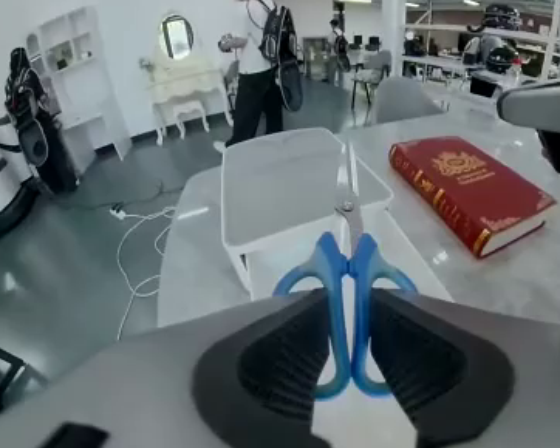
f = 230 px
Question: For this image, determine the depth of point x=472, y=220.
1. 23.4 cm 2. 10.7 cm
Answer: 1. 23.4 cm

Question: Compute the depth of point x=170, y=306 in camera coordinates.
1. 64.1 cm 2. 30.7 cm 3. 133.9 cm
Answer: 2. 30.7 cm

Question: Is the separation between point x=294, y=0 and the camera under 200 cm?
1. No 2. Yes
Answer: 1. No

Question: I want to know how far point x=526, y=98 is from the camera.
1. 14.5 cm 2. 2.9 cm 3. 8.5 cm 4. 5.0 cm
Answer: 3. 8.5 cm

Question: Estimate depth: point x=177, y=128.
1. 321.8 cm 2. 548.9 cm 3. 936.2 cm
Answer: 1. 321.8 cm

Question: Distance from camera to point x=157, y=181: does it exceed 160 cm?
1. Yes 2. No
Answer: 1. Yes

